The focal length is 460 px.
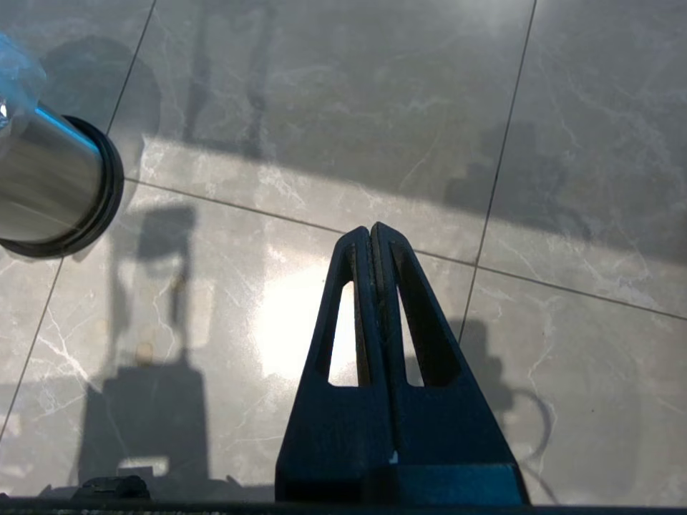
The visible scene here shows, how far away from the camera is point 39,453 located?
63.2 centimetres

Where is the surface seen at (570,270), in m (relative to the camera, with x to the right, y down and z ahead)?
(0.310, 0.019, 0.631)

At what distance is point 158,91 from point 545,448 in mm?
757

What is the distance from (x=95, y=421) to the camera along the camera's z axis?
2.086ft

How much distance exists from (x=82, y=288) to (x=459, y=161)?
583 mm

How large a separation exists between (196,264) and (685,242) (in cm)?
68.4

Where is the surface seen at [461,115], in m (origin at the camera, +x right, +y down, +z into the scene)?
(0.173, -0.208, 0.678)

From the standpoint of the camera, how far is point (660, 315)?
2.030ft

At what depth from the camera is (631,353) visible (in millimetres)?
613

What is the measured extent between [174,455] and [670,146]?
2.683 feet

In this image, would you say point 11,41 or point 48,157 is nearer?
point 11,41

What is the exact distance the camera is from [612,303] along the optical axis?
2.042ft

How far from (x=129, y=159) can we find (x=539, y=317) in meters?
0.639

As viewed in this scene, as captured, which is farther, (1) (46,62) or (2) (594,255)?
(1) (46,62)

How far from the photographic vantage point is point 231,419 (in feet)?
2.056

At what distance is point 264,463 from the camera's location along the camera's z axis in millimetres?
614

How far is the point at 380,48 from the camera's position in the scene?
70.2 cm

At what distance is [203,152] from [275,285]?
232mm

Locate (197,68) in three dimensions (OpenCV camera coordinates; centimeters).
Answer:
(-22.8, -29.4, 71.0)

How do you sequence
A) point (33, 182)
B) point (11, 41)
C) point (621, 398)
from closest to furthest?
point (11, 41), point (33, 182), point (621, 398)

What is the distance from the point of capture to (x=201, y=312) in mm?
653

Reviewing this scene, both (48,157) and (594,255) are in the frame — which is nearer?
(48,157)

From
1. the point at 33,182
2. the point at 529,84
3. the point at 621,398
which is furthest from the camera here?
the point at 529,84
